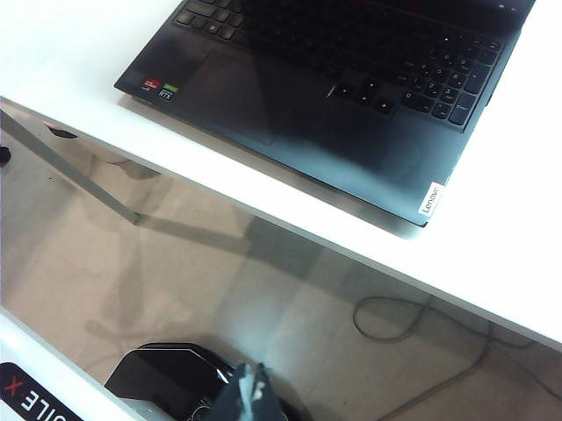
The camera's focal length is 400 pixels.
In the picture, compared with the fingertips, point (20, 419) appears lower.
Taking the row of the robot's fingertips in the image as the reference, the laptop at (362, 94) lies above it.
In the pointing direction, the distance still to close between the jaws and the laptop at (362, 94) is 332 mm.
